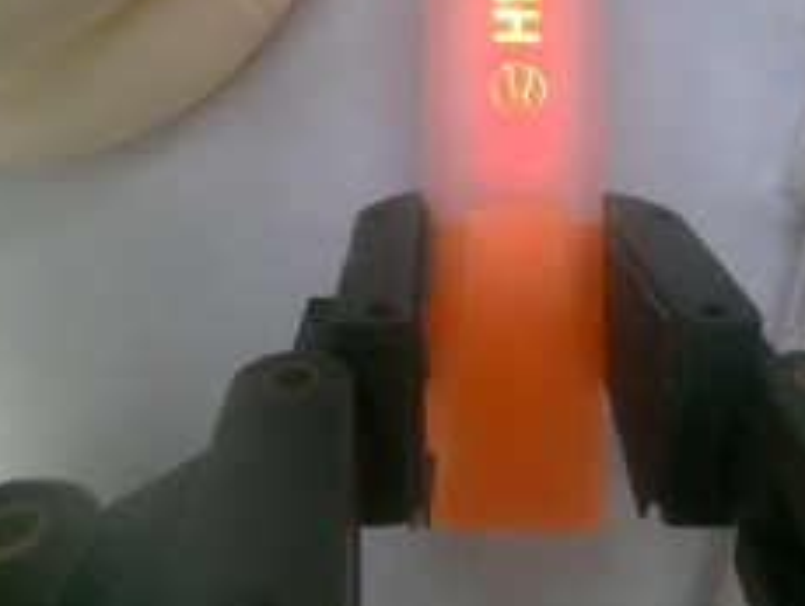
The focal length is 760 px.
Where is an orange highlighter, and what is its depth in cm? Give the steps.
Position in the image: (512, 397)
Edge pixels: (428, 161), (600, 160)
Apparent size = sqrt((600 - 428)^2 + (161 - 160)^2) = 172 px
True size: about 1.9 cm
Distance from the camera = focal length * true size / apparent size = 760 * 1.9 / 172 = 8.4 cm
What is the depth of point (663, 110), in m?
0.13
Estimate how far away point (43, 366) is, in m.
0.13
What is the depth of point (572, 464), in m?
0.08
